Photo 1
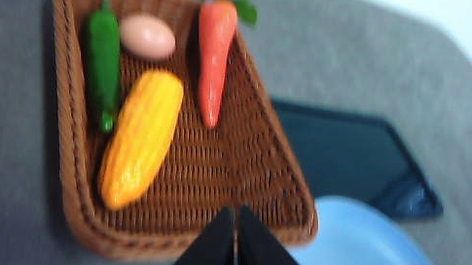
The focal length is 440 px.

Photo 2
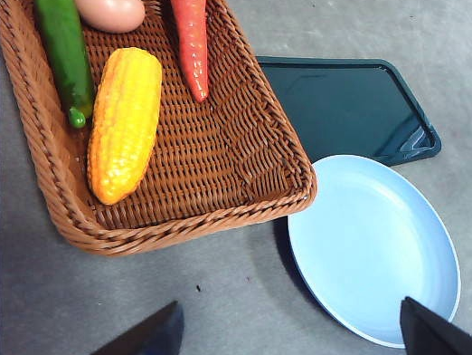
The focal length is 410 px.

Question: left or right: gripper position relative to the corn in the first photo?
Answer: Right.

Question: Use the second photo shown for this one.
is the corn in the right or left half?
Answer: Left.

